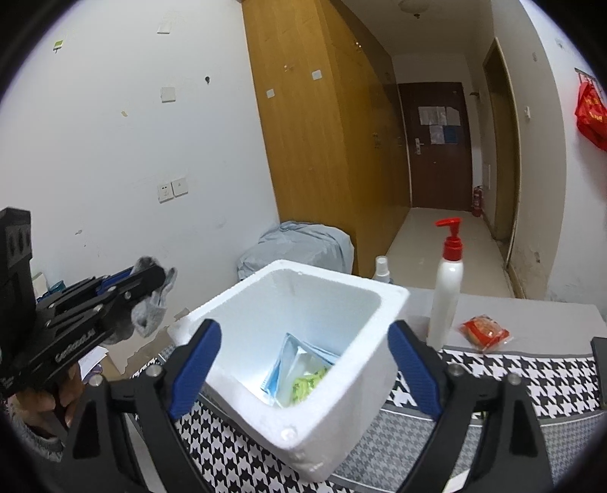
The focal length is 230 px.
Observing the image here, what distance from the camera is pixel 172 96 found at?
84.8 centimetres

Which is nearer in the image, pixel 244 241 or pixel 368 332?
pixel 368 332

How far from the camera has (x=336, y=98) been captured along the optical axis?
108.2 centimetres

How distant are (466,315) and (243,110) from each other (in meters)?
1.57

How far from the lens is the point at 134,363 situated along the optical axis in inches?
32.86

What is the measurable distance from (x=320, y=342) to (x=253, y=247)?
4.079 ft

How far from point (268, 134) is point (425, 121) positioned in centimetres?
271.2

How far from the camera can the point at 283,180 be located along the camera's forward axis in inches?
60.99

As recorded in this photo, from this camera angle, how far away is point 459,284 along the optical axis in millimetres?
250

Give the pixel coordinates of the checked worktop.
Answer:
[549,387]

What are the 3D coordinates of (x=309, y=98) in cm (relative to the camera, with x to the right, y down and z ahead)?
(3.1, -95.5, 115.7)

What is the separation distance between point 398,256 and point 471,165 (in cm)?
216.5

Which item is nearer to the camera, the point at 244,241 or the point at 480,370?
the point at 480,370

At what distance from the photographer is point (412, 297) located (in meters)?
0.43

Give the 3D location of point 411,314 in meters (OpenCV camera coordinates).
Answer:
(0.197, 0.104, 0.385)

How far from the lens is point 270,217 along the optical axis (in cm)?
163.9

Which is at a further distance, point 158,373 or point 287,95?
point 287,95

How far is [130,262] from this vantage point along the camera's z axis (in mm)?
850
